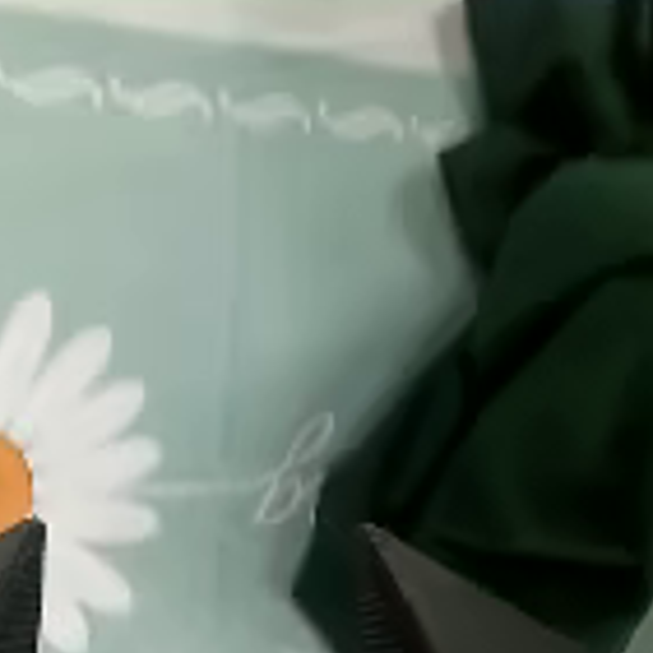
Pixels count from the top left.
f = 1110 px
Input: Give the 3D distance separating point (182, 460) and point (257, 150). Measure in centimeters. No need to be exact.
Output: roughly 10 centimeters
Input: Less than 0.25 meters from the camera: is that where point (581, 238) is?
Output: no
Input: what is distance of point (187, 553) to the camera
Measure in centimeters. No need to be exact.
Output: roughly 35 centimeters
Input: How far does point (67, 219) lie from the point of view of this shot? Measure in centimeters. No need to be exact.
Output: roughly 32 centimeters
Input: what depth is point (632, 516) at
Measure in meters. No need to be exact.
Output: roughly 0.33 meters
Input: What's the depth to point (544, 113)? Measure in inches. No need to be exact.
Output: roughly 15 inches
